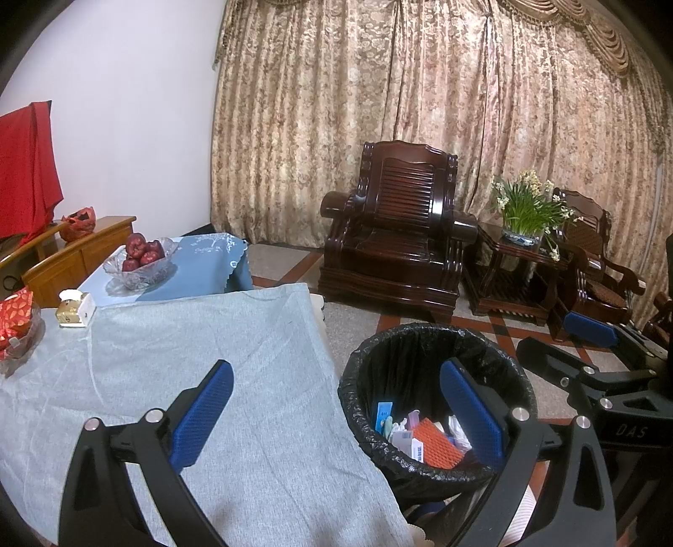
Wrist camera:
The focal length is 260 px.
[request] Roughly how far is the spot at pixel (499,250) from the spot at pixel (402,109) in the actual scene? Measure in feet.
[reply] Approx. 4.1 ft
[request] Which is farther from the spot the photo was taken from, the spot at pixel (262,222) or the spot at pixel (317,397)?
[reply] The spot at pixel (262,222)
[request] Depth reading at the spot at pixel (378,169)? Measure in feet.
[reply] Approx. 5.6 ft
[request] Please report the distance between the lens and the spot at pixel (499,250). Measure in feet.
[reply] Approx. 4.2 ft
[request] Taking depth into account, what's the distance between the spot at pixel (359,66) and the spot at pixel (262,222)? Measure in feet.
[reply] Approx. 5.5 ft
